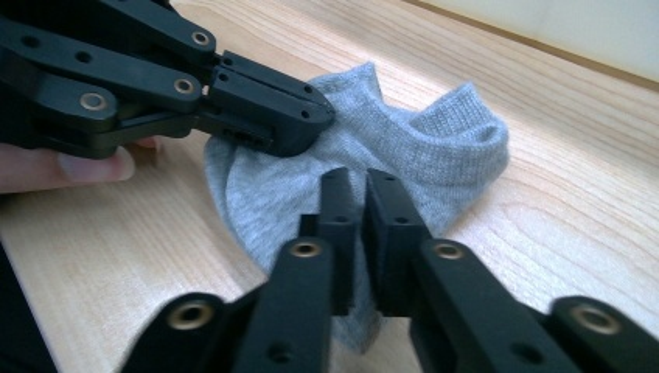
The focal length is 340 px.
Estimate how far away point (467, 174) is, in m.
0.090
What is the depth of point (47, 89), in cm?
7.5
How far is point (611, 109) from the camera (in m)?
0.131
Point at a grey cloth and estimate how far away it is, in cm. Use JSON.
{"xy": [437, 146], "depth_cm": 8.8}
